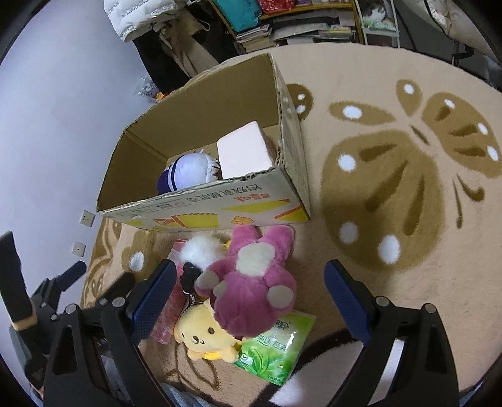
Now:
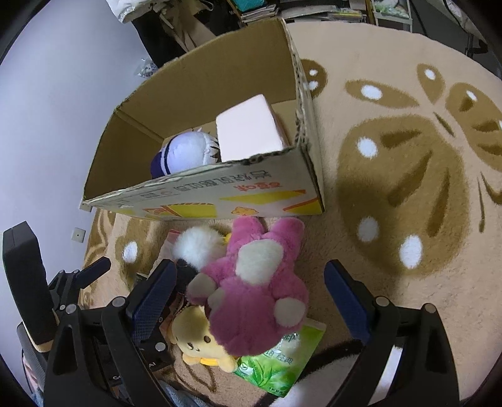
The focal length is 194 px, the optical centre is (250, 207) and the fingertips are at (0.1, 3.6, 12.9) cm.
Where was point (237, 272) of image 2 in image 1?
[237, 268]
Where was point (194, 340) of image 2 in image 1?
[199, 333]
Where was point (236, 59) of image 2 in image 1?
[232, 90]
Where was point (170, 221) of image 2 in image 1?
[176, 233]
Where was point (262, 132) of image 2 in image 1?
[255, 154]
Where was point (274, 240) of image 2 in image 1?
[267, 243]
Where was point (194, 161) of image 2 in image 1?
[198, 179]
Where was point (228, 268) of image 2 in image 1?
[229, 265]
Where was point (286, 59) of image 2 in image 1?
[274, 94]
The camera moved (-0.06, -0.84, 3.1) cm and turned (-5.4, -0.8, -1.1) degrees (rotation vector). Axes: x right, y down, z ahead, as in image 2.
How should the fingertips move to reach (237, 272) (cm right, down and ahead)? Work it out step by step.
Same point in image 1: (237, 268)
Lens distortion: small
Without the rotation = (237, 268) rotated by (5.4, 0.8, 1.1) degrees = (239, 248)
Parallax in y = 248 − 272 = -24 px
Pixels from centre = 248 − 207 = 41 px
Depth = (focal length × move down − pixels from centre × move ahead) / parallax = (194 × (-0.84) − 41 × 3.1) / (-24) = (-162.96 − 127.1) / (-24) = -290.06 / (-24) = 12.1 cm
Right of the camera = (x − centre x) × depth / focal length = (237 − 250) × 12.1 / 194 = -0.8 cm
Down from the camera = (y − centre y) × depth / focal length = (272 − 207) × 12.1 / 194 = 4.1 cm
From the fingertips = (right, down, depth) − fingertips = (-0.8, 4.1, 12.1) − (0.1, 3.6, 12.9) = (-0.9, 0.5, -0.8) cm
If I closed now, would that point be between the fingertips? yes
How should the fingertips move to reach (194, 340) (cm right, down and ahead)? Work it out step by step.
Same point in image 1: (199, 333)
Lens distortion: too large to triangulate
Depth ≈ 12.8 cm
Right of the camera ≈ -4.7 cm
Down from the camera ≈ 11.0 cm
From the fingertips = (right, down, depth) − fingertips = (-4.7, 11.0, 12.8) − (0.1, 3.6, 12.9) = (-4.8, 7.4, -0.1) cm
If I closed now, would that point be between the fingertips? no
